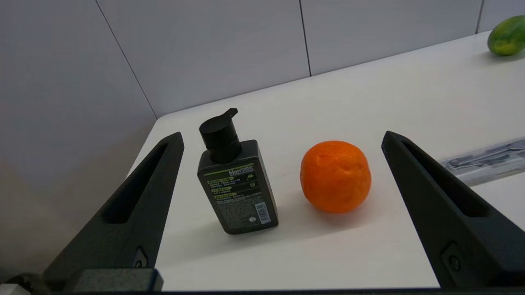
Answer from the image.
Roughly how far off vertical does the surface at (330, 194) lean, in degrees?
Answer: roughly 15°
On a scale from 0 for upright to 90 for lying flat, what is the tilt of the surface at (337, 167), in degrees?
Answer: roughly 53°
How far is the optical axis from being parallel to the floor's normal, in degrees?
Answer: roughly 57°
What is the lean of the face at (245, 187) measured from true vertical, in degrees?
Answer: roughly 1°
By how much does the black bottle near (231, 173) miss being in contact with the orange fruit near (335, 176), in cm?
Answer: roughly 3.2 centimeters
